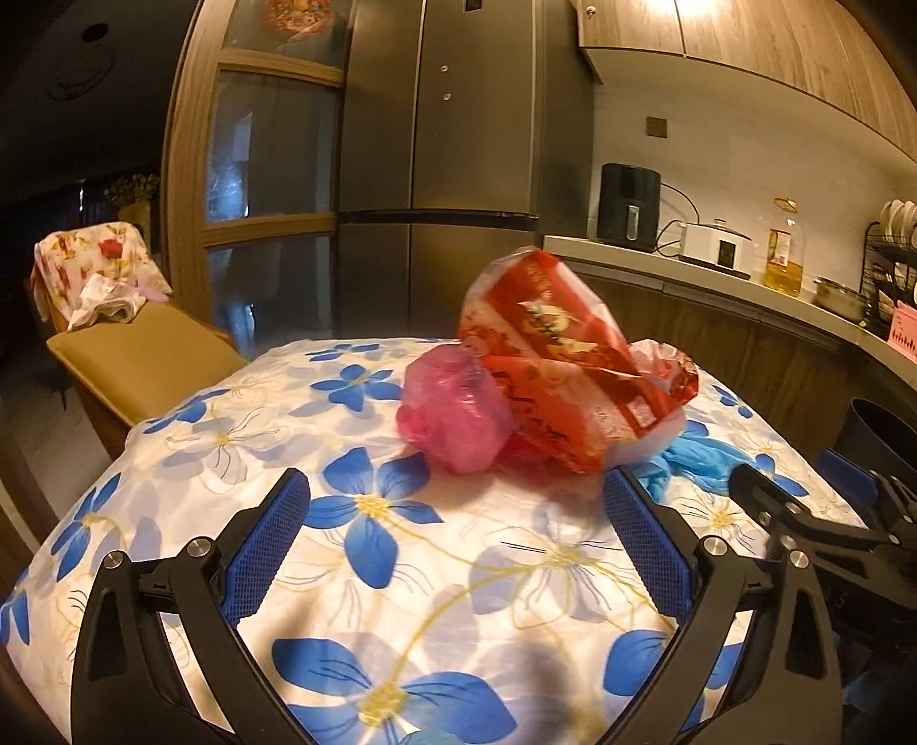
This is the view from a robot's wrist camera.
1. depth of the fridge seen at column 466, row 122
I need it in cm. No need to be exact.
76
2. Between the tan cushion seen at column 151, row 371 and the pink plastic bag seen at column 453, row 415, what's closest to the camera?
pink plastic bag
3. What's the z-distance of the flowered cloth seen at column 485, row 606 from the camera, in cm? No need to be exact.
15
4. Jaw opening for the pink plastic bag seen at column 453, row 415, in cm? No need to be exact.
7
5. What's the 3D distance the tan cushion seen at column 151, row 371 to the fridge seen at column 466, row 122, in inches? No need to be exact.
37
